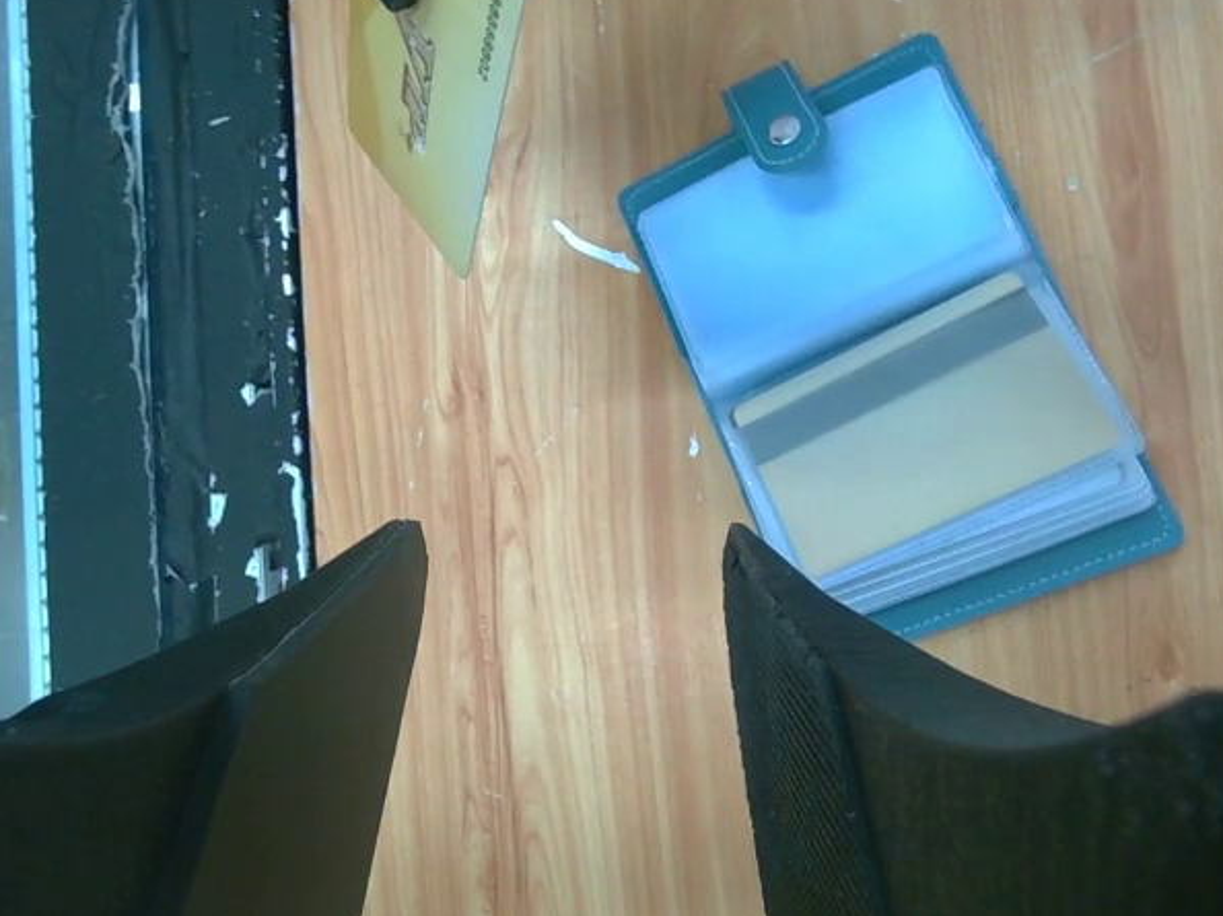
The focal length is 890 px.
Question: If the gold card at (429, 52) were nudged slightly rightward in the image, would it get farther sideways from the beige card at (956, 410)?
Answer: No

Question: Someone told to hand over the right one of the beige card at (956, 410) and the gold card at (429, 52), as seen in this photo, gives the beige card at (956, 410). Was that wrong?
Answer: No

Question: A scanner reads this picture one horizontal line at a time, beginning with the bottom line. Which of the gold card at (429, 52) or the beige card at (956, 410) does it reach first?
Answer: The beige card

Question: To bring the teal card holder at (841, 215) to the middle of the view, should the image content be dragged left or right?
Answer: Left

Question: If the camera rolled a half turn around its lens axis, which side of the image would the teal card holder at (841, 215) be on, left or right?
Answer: Left

